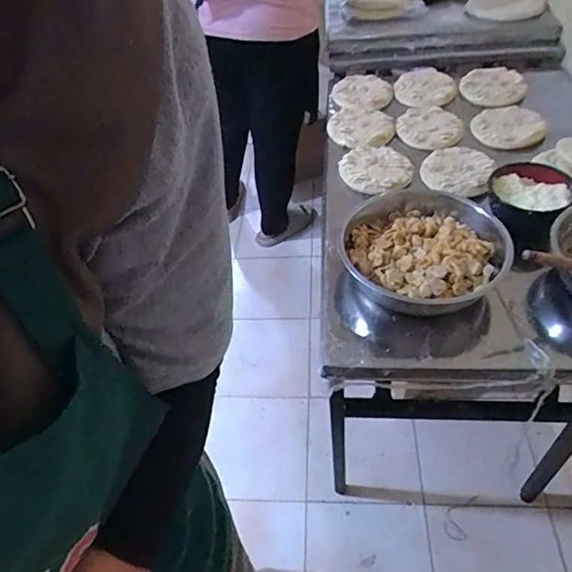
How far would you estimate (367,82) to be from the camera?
1222 millimetres

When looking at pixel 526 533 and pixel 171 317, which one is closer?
pixel 171 317

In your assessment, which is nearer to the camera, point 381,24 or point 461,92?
point 461,92

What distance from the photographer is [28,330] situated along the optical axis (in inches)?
7.40

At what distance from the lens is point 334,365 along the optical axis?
716 millimetres

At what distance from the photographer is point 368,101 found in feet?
3.885

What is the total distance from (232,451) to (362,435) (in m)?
0.371

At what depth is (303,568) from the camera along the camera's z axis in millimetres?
1154

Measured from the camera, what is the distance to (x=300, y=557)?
117.1 cm

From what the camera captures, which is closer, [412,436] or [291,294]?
[412,436]

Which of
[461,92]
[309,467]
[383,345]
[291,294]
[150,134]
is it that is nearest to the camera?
[150,134]

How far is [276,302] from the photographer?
5.778 ft

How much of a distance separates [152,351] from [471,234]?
64.3cm

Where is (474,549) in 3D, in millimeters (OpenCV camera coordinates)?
(453, 634, 1151)

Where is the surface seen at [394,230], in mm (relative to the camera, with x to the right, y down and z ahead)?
(188, -96, 829)

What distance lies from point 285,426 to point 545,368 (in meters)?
0.843

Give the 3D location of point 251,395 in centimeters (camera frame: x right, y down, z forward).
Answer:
(-10.6, 33.2, 145.2)

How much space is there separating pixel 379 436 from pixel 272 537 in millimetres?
389

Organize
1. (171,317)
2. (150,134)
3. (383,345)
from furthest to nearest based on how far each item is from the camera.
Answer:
1. (383,345)
2. (171,317)
3. (150,134)

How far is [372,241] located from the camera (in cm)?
81.8

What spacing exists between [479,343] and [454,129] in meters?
0.545

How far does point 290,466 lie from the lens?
1.311 meters

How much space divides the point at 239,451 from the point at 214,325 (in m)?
1.116
